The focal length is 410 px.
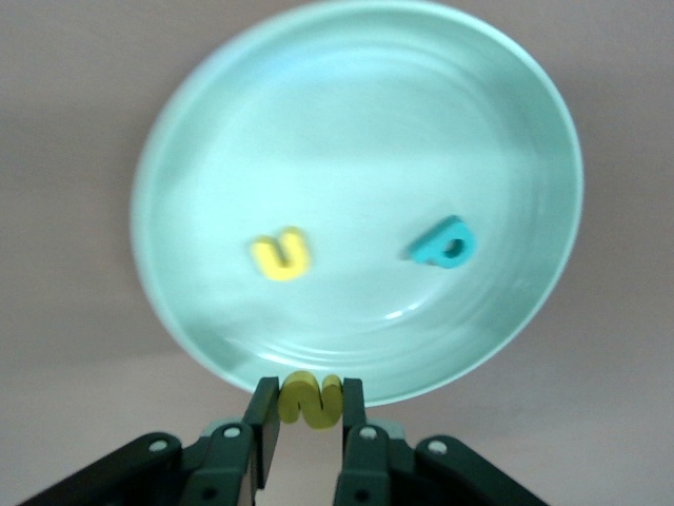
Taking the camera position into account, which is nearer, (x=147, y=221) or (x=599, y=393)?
(x=147, y=221)

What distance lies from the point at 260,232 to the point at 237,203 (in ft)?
0.058

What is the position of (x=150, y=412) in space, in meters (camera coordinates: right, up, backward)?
(-0.115, -0.096, -0.246)

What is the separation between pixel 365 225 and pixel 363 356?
0.270ft

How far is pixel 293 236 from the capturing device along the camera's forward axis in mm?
196

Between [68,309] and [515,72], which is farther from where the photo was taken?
[68,309]

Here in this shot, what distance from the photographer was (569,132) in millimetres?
166

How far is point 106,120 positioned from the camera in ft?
0.546

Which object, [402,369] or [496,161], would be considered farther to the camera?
[402,369]

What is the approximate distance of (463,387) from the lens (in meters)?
0.269

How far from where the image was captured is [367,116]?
175 mm

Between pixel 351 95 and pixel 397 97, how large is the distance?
20 millimetres

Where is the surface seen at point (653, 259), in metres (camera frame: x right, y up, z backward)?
(0.184, -0.003, -0.237)

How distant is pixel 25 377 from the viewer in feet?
0.726

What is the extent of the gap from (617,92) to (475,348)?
145 mm

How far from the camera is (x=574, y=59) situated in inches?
7.04

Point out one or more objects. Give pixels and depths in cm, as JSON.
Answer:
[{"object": "round mint-green plate", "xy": [506, 128], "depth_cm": 18.0}]

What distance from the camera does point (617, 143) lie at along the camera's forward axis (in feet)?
0.657
